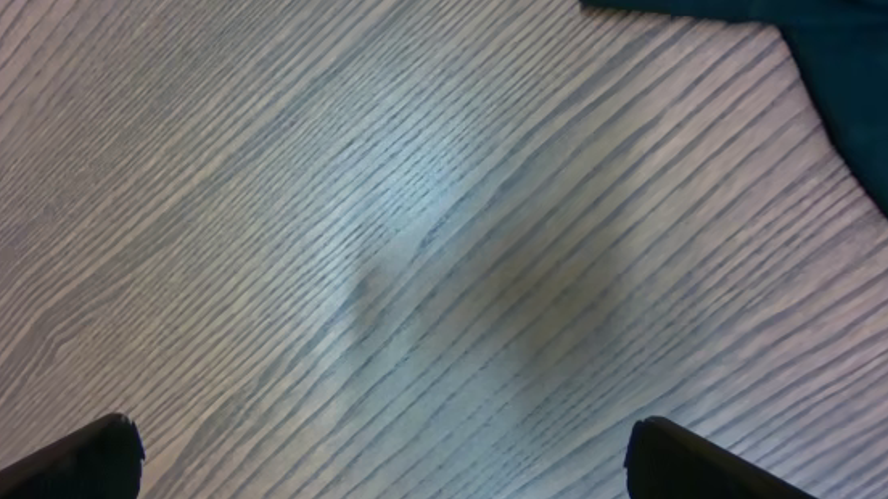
Where does the dark cloth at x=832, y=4 sit laterally compared with the fingertips? [centimetres] Round it. Spell it out.

Right: eighteen centimetres.

The dark cloth — how far ahead of the fingertips along the approach axis? [centimetres] Round it. Spell it out.

Sixteen centimetres.

wrist camera vertical offset from the gripper's centerline to the dark cloth
[centimetres] Round it. Spell it out.

Up: eight centimetres.

